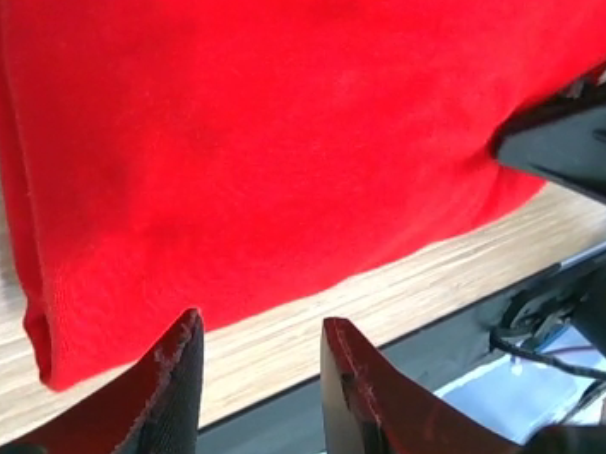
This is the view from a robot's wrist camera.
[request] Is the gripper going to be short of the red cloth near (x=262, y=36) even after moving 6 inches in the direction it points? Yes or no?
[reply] No.
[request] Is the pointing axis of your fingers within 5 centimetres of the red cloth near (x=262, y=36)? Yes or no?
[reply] Yes.
